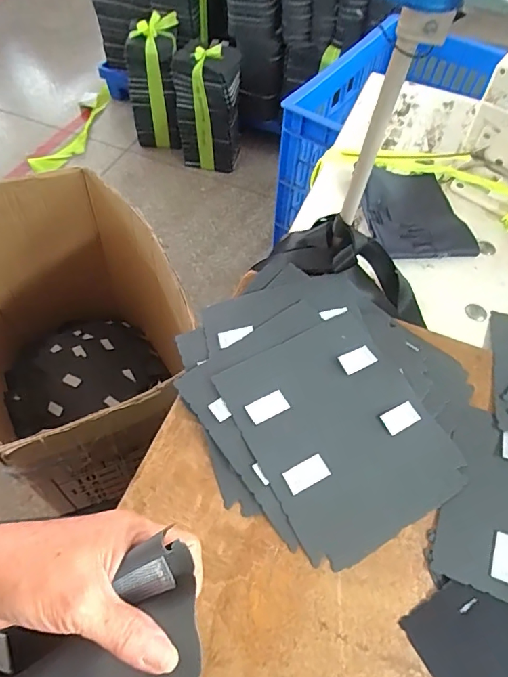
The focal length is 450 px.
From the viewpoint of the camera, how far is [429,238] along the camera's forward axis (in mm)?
574

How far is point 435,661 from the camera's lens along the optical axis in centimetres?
33.0

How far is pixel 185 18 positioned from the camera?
153.5 cm

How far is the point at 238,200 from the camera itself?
181.1 centimetres

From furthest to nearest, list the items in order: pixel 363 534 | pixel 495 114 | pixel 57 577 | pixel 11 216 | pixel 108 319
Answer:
pixel 108 319 > pixel 11 216 > pixel 495 114 > pixel 363 534 > pixel 57 577

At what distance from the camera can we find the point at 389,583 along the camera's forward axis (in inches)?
14.03

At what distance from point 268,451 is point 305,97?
3.025 feet

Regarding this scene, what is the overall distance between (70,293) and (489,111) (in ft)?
3.352

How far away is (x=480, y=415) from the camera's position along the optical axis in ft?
1.447

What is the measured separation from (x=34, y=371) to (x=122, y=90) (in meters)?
1.661

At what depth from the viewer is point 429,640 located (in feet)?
1.101

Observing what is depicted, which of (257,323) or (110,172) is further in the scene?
(110,172)

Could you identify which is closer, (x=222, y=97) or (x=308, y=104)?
(x=308, y=104)

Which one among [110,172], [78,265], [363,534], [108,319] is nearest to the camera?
[363,534]

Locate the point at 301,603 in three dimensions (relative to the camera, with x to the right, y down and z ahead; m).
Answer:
(0.036, 0.203, 0.344)

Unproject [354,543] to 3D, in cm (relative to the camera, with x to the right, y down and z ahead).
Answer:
(8.2, 16.8, 36.9)

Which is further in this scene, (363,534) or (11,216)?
(11,216)

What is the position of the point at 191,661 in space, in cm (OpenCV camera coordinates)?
(-3.0, 15.5, 21.7)

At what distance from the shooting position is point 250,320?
46.8cm

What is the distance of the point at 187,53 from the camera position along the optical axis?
1.617m

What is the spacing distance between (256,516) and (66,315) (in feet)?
3.365

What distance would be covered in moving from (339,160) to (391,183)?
8.7cm

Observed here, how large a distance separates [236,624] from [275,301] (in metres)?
0.293
